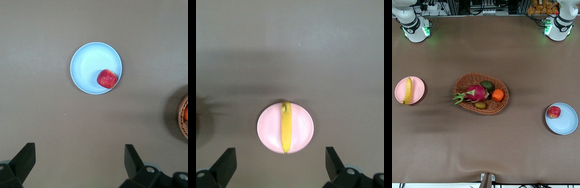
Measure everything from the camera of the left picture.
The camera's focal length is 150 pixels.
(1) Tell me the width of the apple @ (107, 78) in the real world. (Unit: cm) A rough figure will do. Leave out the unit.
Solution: 8
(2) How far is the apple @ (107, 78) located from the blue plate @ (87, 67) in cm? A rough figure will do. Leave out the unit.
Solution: 10
